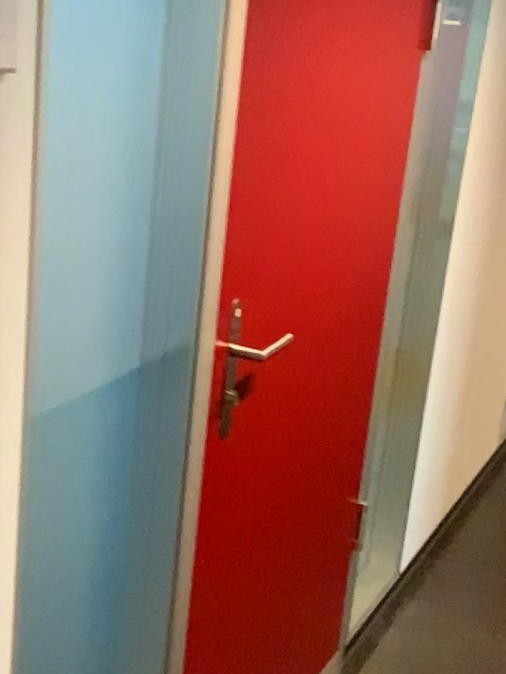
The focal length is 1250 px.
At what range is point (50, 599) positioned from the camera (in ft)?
5.98

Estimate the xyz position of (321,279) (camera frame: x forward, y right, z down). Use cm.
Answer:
(235, 13, -10)

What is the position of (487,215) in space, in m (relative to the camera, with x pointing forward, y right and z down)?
(3.64, 0.67, -0.35)

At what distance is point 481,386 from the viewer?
13.6 ft

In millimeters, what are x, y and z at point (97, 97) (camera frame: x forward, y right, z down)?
(1626, -200, -307)

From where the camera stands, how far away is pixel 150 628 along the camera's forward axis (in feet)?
6.41

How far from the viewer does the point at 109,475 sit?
1839 mm

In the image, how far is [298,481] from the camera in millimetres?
2514

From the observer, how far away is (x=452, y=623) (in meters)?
3.41

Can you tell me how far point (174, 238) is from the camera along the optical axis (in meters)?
1.83

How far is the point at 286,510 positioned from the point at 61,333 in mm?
931

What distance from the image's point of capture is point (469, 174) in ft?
11.0

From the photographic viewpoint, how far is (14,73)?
1243 millimetres
